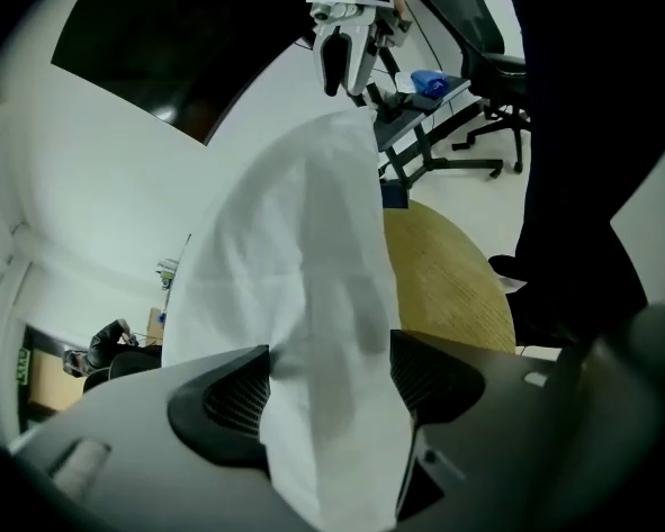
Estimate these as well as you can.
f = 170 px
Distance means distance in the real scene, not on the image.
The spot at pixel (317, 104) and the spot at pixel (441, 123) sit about 0.87m from each other.
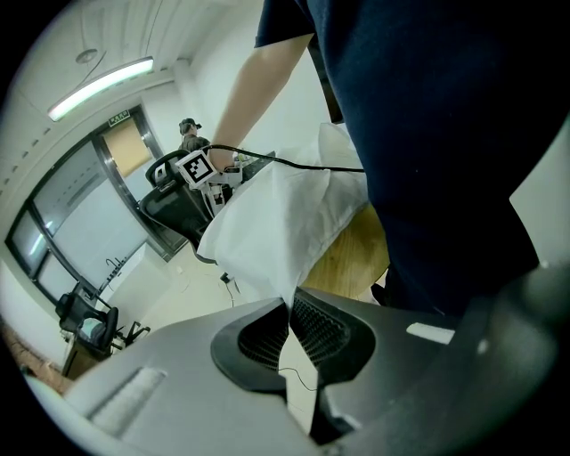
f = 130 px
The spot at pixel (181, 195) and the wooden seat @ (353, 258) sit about 0.84m from each other.
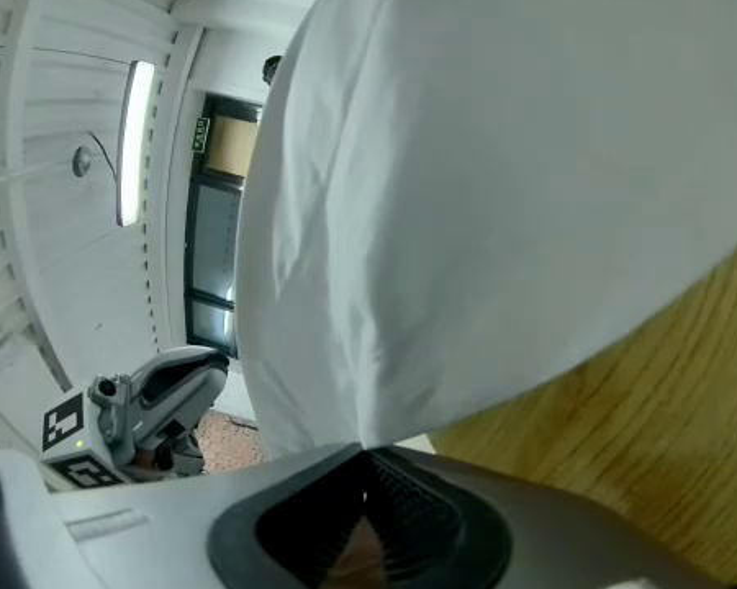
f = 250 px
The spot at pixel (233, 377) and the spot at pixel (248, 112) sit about 3.58m from each other.
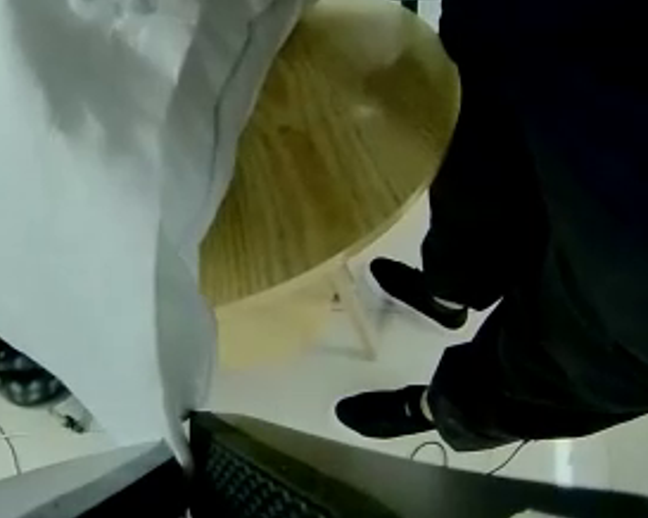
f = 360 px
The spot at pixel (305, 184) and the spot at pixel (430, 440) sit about 0.78m from each other.
